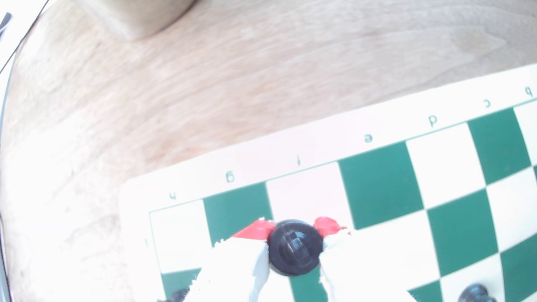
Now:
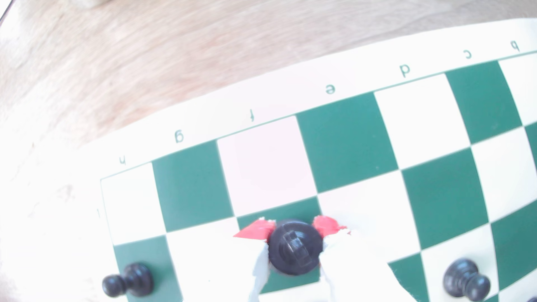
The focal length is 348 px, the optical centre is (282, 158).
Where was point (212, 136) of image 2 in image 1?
[261, 178]
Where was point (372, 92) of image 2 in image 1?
[404, 141]
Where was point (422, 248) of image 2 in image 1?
[441, 276]
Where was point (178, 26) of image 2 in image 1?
[226, 70]
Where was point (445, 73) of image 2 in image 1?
[467, 122]
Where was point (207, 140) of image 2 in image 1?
[257, 182]
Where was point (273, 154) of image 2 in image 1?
[318, 195]
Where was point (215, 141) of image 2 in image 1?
[264, 182]
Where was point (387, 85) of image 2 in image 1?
[417, 134]
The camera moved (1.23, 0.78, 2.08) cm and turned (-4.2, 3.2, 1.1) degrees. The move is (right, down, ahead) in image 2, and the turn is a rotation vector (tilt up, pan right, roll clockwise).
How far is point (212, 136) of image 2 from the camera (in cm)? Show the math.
Match in image 1: (261, 178)
Lens distortion: small
Without the rotation = (261, 178) rotated by (4.2, -3.2, -1.1) degrees = (242, 153)
Disparity in x = 242 − 212 = 30 px
Pixels from centre = 242 − 282 = -40 px
Depth = (focal length × move right − pixels from centre × move ahead) / disparity = (348 × 1.23 − (-40) × 2.08) / 30 = (428.04 − (-83.2)) / 30 = 511.24 / 30 = 17.0 cm
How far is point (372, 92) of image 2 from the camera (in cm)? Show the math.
Match in image 1: (404, 141)
Lens distortion: too large to triangulate
Depth ≈ 15.0 cm
